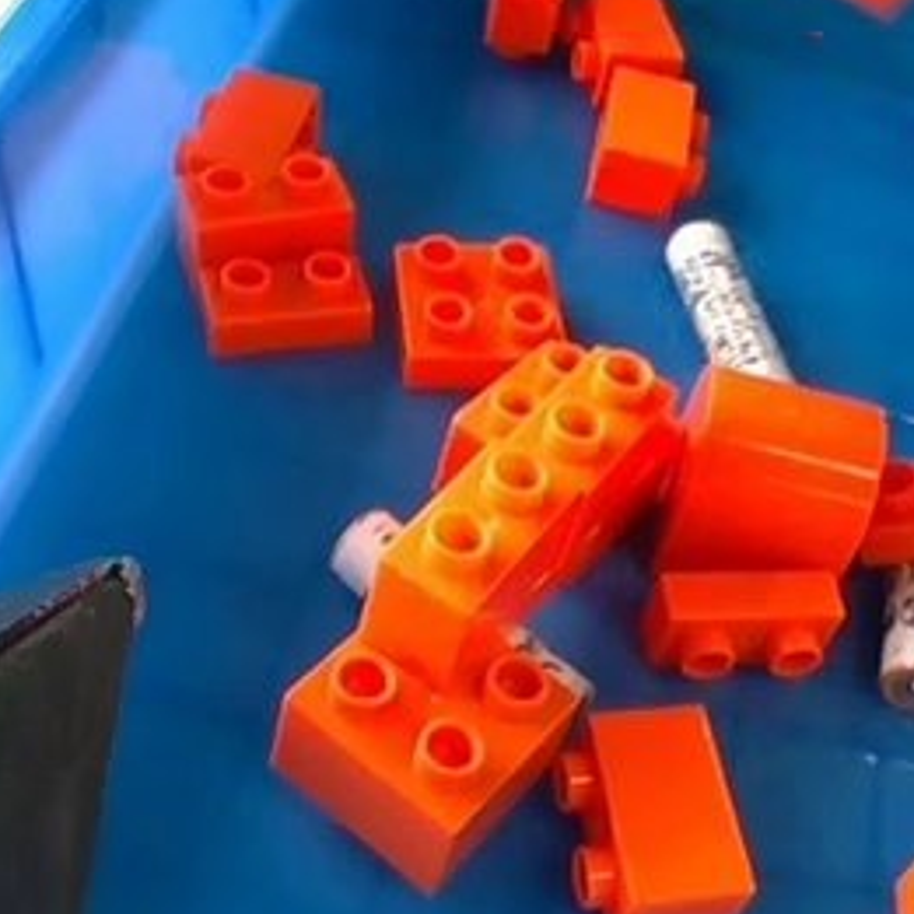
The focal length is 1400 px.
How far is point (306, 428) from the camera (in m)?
0.240
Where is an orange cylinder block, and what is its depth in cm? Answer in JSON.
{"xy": [709, 621], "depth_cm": 21.3}
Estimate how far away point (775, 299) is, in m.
0.280
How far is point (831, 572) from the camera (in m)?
0.222
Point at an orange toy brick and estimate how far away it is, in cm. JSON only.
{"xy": [663, 859], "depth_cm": 18.7}
